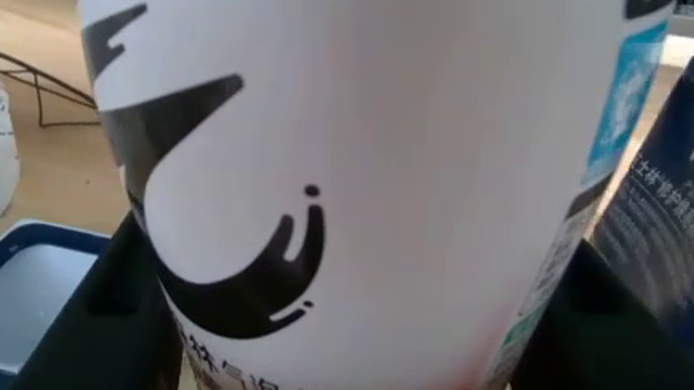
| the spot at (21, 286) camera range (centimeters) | 22 |
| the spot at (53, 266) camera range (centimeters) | 24 |
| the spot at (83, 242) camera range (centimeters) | 25 |
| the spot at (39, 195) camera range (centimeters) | 40 |
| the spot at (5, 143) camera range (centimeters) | 37 |
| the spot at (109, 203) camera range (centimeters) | 41 |
